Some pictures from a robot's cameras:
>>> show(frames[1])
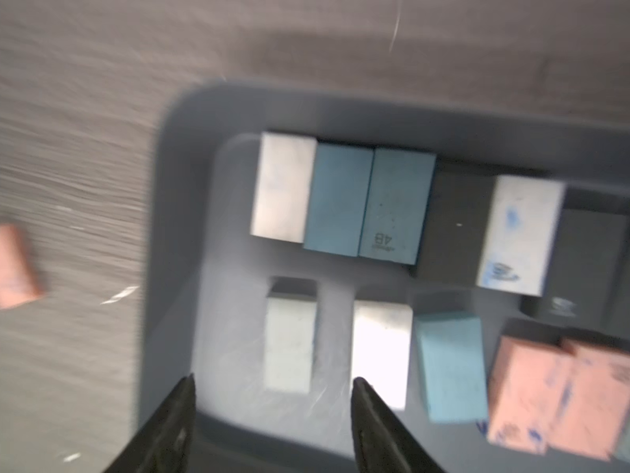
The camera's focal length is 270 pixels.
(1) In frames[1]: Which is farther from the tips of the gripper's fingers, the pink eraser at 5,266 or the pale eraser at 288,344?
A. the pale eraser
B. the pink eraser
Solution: B. the pink eraser
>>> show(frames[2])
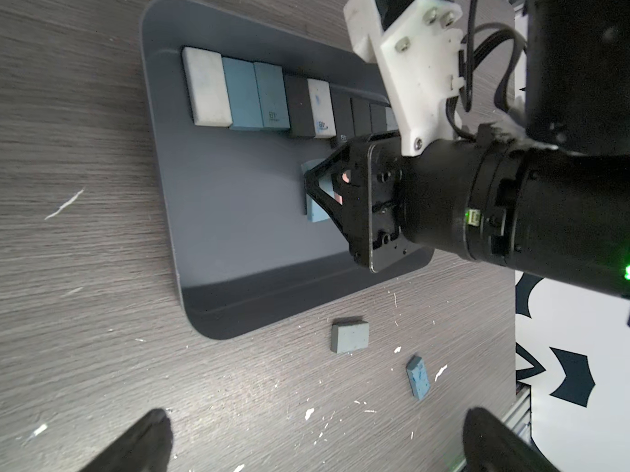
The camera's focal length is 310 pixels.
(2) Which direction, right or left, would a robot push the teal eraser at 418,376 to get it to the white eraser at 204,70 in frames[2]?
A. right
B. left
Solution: B. left
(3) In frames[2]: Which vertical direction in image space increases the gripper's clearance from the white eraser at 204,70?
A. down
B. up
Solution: A. down
